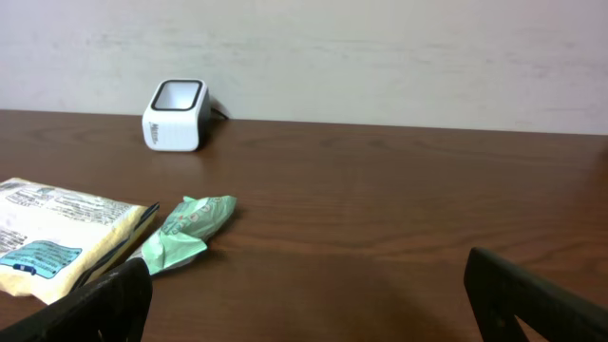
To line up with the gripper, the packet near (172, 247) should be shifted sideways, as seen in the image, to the right.
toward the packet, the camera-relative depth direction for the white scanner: closer
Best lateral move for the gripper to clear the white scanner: right.
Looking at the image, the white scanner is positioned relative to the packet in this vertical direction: up.
